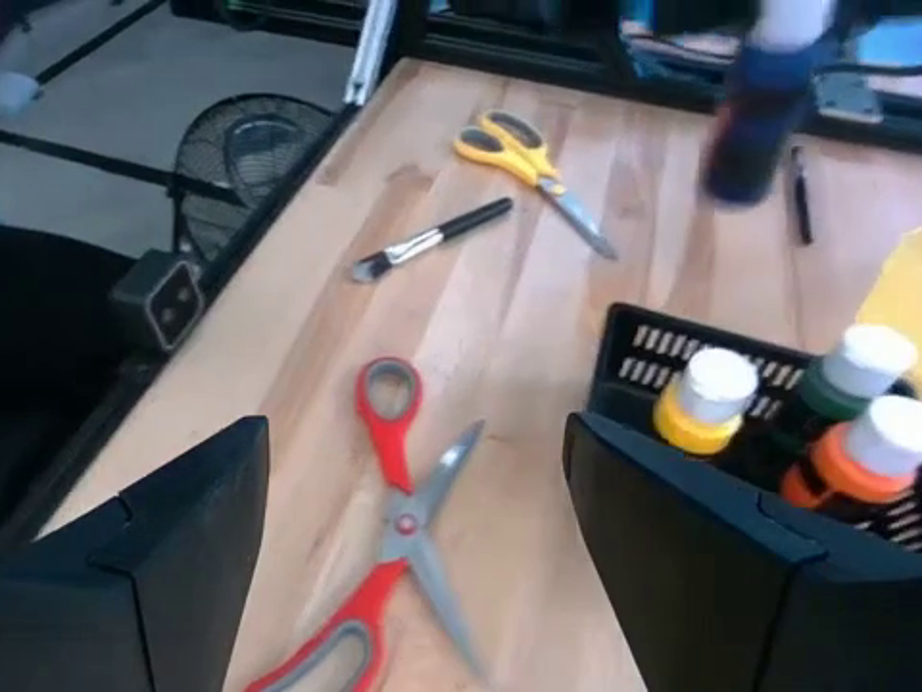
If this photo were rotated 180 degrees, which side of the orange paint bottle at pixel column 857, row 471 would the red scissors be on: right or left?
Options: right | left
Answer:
right
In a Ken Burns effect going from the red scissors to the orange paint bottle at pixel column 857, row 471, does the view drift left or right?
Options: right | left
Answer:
right
